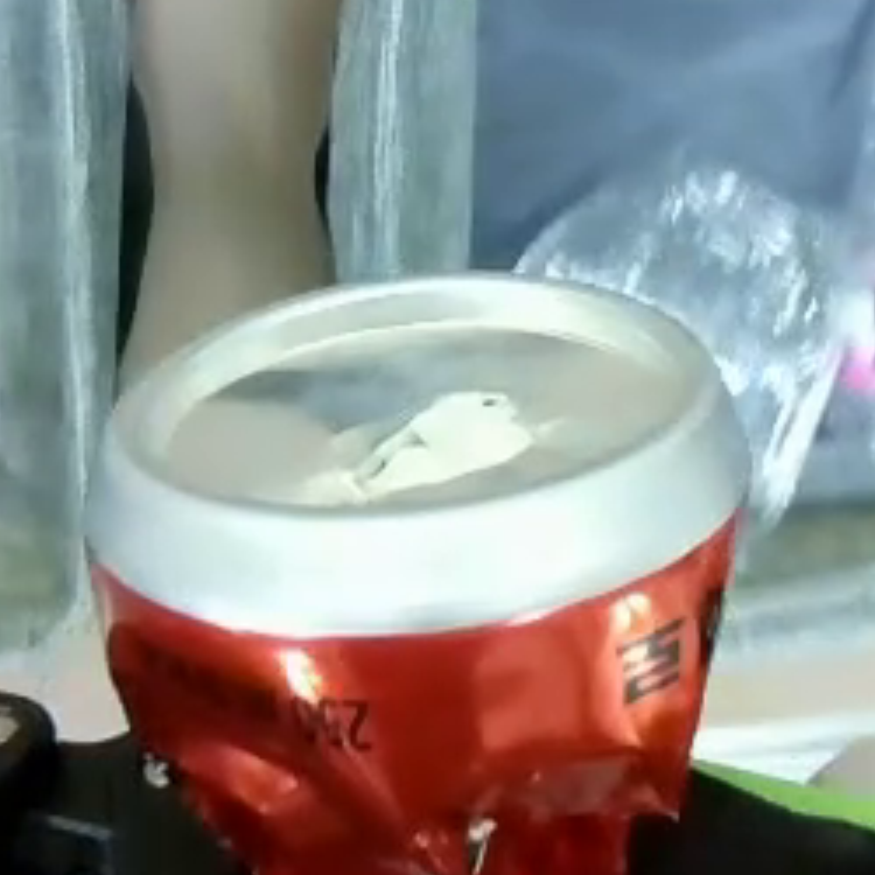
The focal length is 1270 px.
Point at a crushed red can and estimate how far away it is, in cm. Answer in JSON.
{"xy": [411, 526], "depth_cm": 9.1}
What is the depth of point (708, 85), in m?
0.366
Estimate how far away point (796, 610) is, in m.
0.358
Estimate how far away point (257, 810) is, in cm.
9.8
